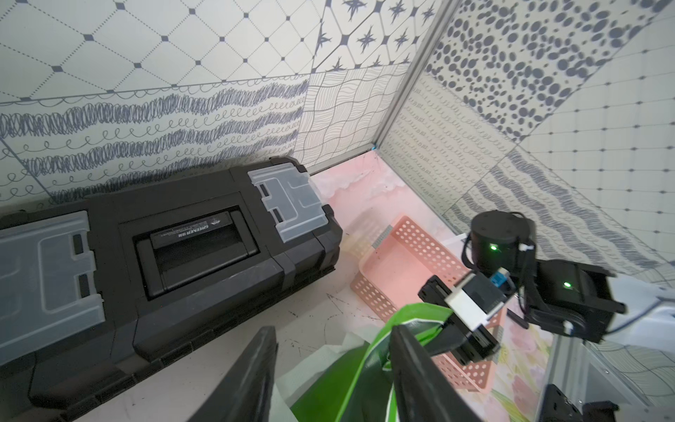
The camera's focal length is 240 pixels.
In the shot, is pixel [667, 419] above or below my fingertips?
Below
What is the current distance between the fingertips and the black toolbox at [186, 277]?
Roughly 24.1 cm
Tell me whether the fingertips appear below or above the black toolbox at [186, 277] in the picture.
Below
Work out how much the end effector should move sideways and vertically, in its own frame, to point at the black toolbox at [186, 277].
16.6 cm to the left, 10.1 cm down
